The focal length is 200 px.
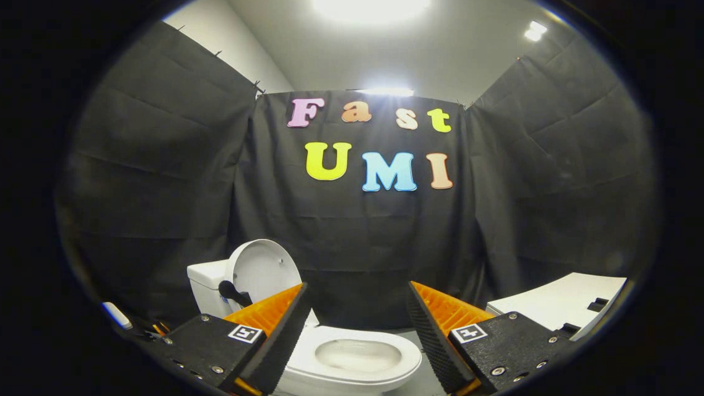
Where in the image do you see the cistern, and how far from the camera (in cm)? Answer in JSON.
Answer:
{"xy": [207, 285], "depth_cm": 32.5}

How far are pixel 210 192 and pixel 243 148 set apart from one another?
50.0cm

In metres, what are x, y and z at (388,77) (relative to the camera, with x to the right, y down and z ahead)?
(0.537, -2.175, 2.621)

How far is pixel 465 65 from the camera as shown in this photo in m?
1.92

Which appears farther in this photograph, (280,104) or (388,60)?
(388,60)

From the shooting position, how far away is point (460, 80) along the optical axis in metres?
2.23

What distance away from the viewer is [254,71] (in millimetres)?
1988

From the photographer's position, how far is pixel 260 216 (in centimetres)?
122.2

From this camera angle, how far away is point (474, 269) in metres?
1.04

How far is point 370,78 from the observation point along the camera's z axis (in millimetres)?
2720

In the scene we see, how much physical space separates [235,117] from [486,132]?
192.3 centimetres

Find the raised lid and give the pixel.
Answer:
(262, 270)

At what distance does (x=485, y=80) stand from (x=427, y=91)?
3.339 ft

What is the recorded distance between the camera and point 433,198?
4.139 ft

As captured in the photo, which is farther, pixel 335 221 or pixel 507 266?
pixel 335 221

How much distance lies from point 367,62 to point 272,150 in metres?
2.34

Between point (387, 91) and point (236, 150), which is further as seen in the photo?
point (387, 91)

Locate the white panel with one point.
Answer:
[556,304]

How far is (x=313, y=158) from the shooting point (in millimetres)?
1393

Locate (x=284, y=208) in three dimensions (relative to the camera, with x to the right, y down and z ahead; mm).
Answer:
(-436, 74, 1258)

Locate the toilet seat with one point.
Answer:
(358,356)
